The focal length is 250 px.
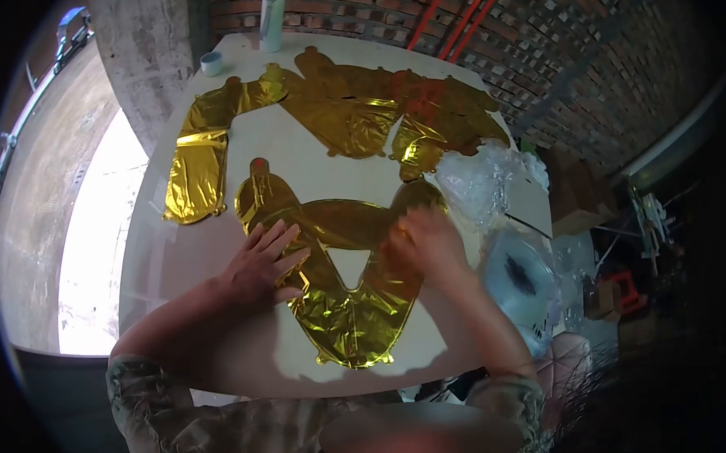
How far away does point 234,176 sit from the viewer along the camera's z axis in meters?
0.417

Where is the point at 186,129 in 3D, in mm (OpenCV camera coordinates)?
(-390, -209, 417)

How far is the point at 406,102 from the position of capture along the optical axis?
1.987 feet

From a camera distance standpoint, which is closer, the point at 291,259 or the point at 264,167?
the point at 291,259

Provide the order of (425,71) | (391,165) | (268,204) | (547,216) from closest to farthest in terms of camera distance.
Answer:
(268,204), (391,165), (547,216), (425,71)

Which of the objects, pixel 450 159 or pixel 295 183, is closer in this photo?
pixel 295 183

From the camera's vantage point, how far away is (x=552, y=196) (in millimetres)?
1183

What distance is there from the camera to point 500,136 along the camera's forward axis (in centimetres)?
66.7

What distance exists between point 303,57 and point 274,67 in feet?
0.338

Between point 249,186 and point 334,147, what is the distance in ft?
0.614

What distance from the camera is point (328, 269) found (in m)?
0.402

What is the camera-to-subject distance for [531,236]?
0.519 meters

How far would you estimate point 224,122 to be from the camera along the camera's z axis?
0.448 metres

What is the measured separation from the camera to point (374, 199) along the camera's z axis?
46.4cm

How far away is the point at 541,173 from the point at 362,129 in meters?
1.129

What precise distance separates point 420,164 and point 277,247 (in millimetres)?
346

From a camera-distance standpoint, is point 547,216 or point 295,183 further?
point 547,216

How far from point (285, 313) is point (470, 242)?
0.379 meters

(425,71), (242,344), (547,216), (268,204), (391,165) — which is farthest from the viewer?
(425,71)

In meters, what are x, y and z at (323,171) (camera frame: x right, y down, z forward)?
(-0.075, -0.104, 0.464)

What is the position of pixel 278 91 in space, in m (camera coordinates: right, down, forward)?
(-0.209, -0.325, 0.517)

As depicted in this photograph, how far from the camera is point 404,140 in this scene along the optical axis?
53.9 centimetres

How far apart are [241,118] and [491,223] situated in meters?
0.600
